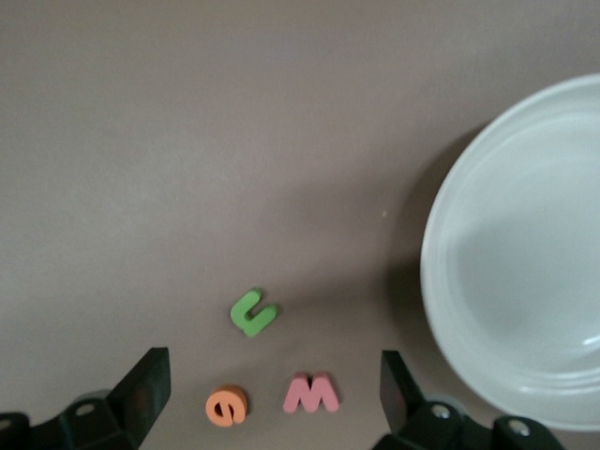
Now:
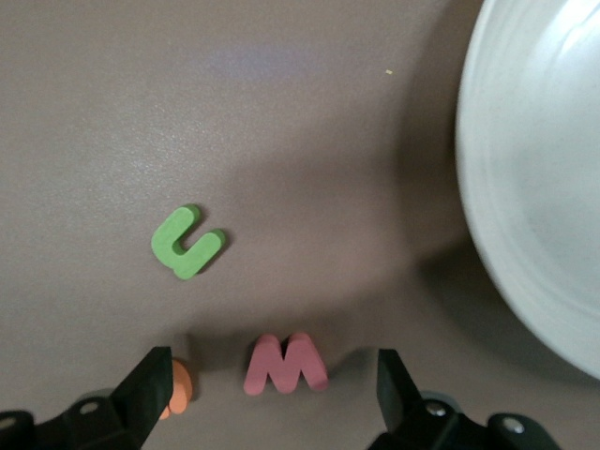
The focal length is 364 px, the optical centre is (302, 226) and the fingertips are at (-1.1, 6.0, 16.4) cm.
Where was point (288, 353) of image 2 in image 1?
[313, 385]
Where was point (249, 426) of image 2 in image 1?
[284, 433]
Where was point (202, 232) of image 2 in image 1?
[263, 306]
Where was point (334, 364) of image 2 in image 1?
[343, 394]
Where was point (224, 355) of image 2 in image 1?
[270, 385]
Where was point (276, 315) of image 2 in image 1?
[306, 360]
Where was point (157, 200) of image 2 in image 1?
[235, 284]
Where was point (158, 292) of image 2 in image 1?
[232, 345]
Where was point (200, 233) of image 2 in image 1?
[262, 307]
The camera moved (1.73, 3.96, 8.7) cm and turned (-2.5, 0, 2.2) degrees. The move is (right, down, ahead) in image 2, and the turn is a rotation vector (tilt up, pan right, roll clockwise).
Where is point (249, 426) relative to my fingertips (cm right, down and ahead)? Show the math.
In image 1: (284, 433)
Lens distortion: small
With the camera's turn undone = (284, 433) rotated by (2.5, 0, -2.2) degrees = (292, 413)
Disparity in x = 292 - 249 = 43 px
Pixels from centre = 292 - 302 = -10 px
Depth = (focal length · move right - pixels from centre · move ahead) / disparity = (364 · 1.73 - (-10) · 8.7) / 43 = (629.72 - (-87)) / 43 = 716.72 / 43 = 16.7 cm
Right of the camera = (x - centre x) · depth / focal length = (249 - 302) · 16.7 / 364 = -2.4 cm
Down from the camera = (y - centre y) · depth / focal length = (426 - 226) · 16.7 / 364 = 9.2 cm
Offset = (right, down, depth) - fingertips = (-2.4, 9.2, 16.7) - (-1.1, 6.0, 16.4) = (-1.3, 3.2, 0.3) cm
Between the fingers? no
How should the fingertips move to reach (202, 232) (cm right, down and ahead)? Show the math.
In image 1: (263, 306)
Lens distortion: small
With the camera's turn undone = (263, 306) rotated by (2.5, 0, -2.2) degrees = (266, 291)
Disparity in x = 266 - 202 = 64 px
Pixels from centre = 266 - 302 = -36 px
Depth = (focal length · move right - pixels from centre · move ahead) / disparity = (364 · 1.73 - (-36) · 8.7) / 64 = (629.72 - (-313.2)) / 64 = 942.92 / 64 = 14.7 cm
Right of the camera = (x - centre x) · depth / focal length = (202 - 302) · 14.7 / 364 = -4.0 cm
Down from the camera = (y - centre y) · depth / focal length = (232 - 226) · 14.7 / 364 = 0.2 cm
Offset = (right, down, depth) - fingertips = (-4.0, 0.2, 14.7) - (-1.1, 6.0, 16.4) = (-2.9, -5.8, -1.7) cm
Between the fingers? no
